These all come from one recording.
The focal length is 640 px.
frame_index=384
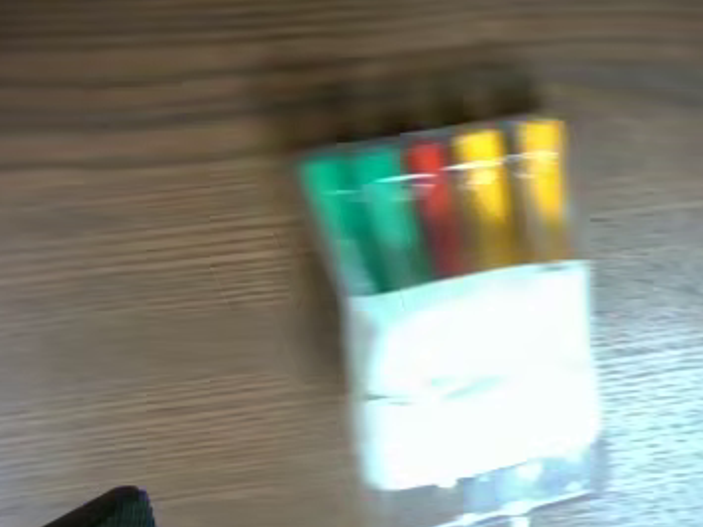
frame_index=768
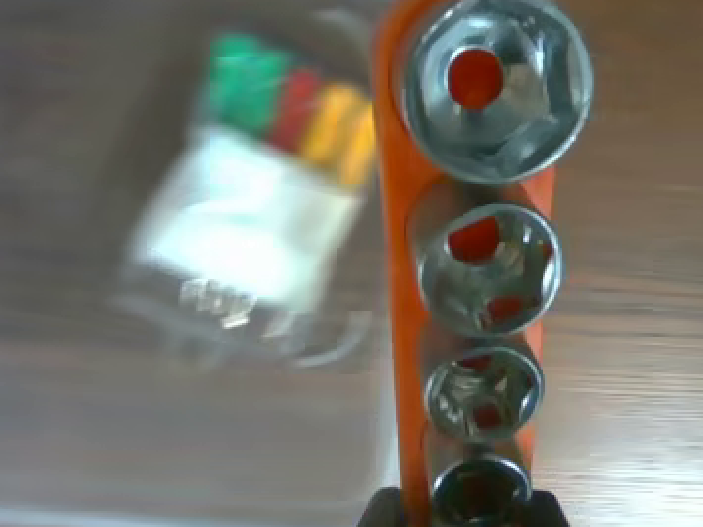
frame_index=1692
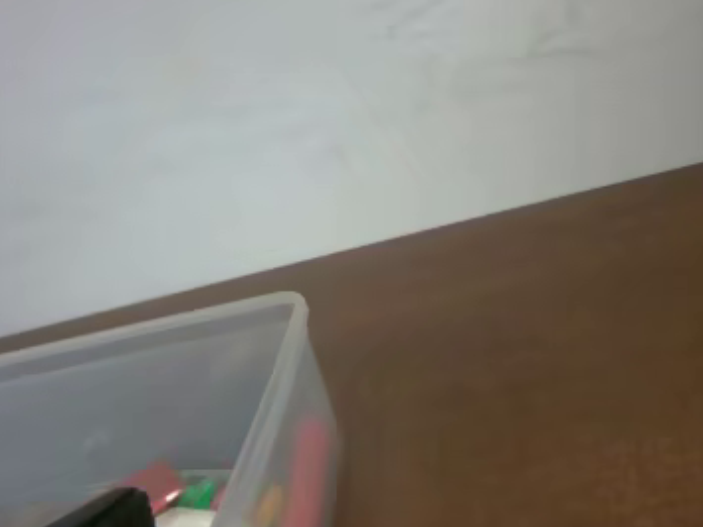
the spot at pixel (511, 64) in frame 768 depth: 63 mm
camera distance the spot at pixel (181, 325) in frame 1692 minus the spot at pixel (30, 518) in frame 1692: -58 mm
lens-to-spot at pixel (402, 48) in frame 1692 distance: 555 mm
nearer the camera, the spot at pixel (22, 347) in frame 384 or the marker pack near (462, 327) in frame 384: the marker pack near (462, 327) in frame 384
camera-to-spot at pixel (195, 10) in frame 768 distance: 265 mm
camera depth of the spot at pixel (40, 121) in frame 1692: 617 mm
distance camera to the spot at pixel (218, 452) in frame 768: 303 mm
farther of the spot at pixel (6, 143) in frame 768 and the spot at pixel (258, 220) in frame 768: the spot at pixel (6, 143) in frame 768
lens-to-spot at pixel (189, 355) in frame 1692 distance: 373 mm
